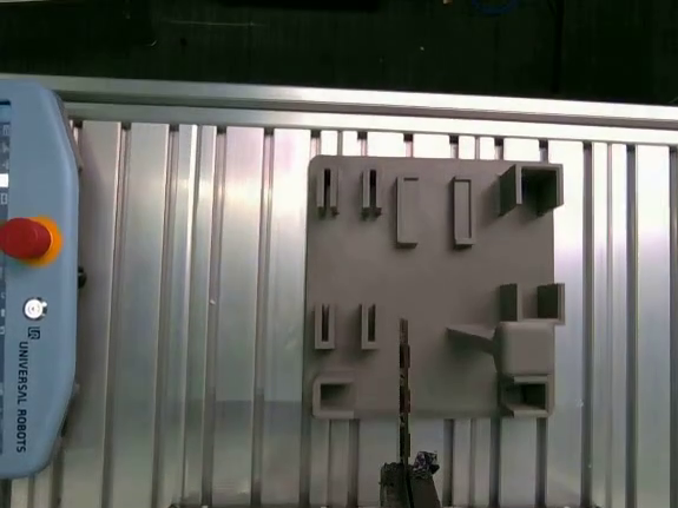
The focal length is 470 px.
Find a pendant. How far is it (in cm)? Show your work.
Position in the image: (41, 354)
Edge pixels: (39, 85), (39, 470)
Size in pixels = 470 - 85 = 385 px
True size ~ 28.4 cm
Depth = focal length * true size / size in pixels = 470 * 28.4 / 385 = 34.7 cm
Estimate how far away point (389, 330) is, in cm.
38.4
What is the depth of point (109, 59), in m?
1.190
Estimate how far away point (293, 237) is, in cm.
39.0
